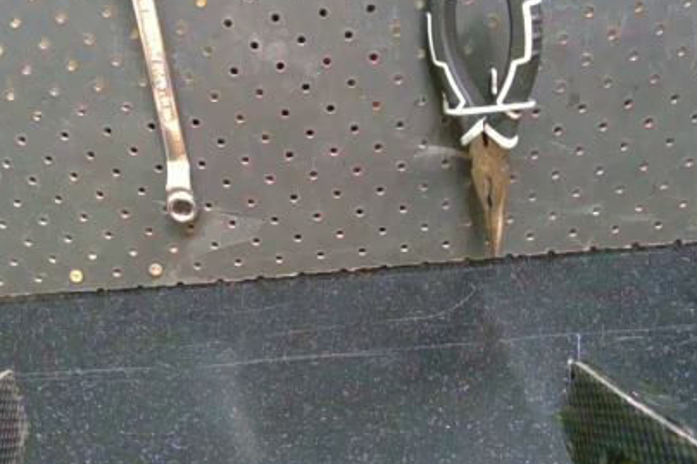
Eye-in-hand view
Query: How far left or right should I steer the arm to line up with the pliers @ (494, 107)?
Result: Right by 9.6 centimetres
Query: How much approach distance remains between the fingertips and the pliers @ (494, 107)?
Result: 20.8 centimetres
